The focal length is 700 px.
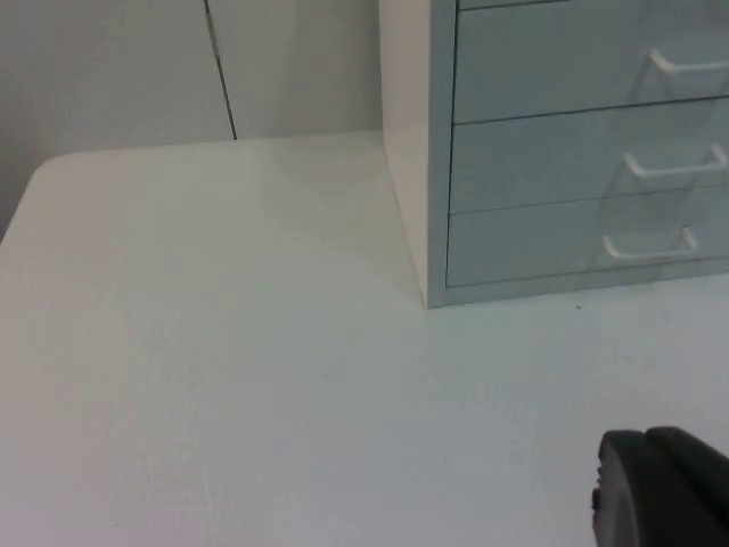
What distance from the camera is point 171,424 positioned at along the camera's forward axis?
1.648 ft

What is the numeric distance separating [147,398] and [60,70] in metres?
0.390

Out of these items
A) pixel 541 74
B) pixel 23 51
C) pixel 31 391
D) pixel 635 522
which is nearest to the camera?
pixel 635 522

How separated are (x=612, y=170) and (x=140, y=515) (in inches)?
15.60

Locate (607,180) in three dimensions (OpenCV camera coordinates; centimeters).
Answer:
(17.2, -7.6, 50.7)

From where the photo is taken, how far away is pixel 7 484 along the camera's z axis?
471 mm

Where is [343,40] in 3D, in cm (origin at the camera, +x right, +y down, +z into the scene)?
(-2.6, -25.4, 72.5)

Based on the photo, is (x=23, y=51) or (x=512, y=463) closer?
(x=512, y=463)

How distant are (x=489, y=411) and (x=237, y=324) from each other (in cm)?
21.5

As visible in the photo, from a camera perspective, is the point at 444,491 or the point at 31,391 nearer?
the point at 444,491

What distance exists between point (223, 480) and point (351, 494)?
86 millimetres

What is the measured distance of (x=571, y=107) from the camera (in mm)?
460

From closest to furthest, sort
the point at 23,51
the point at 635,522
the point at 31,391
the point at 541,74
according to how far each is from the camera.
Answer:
1. the point at 635,522
2. the point at 541,74
3. the point at 31,391
4. the point at 23,51

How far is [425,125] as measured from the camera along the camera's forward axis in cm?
46.7

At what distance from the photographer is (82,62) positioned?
71.4 centimetres

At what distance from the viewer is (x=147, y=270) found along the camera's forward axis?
2.058ft

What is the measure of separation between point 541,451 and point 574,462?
0.072ft

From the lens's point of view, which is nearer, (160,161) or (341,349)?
(341,349)

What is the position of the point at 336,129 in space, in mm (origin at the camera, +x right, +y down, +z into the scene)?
(-37, -178, 795)

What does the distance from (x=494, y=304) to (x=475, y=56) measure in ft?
0.725

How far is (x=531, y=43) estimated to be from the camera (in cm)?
42.6

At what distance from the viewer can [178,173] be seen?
29.16 inches

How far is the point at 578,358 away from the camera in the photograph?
53.4 centimetres
